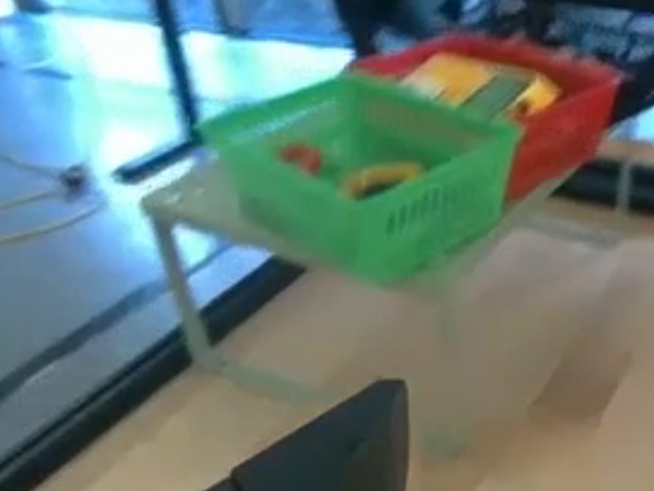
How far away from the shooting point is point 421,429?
0.50 m

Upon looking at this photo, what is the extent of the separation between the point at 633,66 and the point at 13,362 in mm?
2033

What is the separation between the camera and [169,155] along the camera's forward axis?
3.29 metres

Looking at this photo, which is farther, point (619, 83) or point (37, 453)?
point (37, 453)

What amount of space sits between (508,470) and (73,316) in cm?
208.3

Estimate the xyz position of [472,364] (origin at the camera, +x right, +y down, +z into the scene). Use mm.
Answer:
(104, 85, 548)

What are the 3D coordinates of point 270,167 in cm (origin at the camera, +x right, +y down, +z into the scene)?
(-2.7, -4.0, 42.2)

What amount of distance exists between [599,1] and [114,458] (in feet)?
2.71

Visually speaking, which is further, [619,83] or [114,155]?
[114,155]

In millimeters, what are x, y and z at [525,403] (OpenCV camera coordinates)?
(132, 106, 504)

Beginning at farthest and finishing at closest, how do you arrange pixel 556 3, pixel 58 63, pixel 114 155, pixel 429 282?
pixel 58 63, pixel 114 155, pixel 556 3, pixel 429 282

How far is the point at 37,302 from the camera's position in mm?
2474

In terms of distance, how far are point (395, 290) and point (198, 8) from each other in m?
3.99

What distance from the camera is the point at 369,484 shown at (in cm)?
8.5

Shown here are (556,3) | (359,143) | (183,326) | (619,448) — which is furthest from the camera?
(556,3)

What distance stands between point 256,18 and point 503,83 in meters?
3.71

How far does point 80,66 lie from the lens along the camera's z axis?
13.712 feet

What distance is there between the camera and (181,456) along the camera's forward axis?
0.51 meters

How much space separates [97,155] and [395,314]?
2959mm

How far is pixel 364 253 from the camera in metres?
0.39

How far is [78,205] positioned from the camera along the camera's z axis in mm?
3016

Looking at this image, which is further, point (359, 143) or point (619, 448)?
point (359, 143)

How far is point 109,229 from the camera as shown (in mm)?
2816
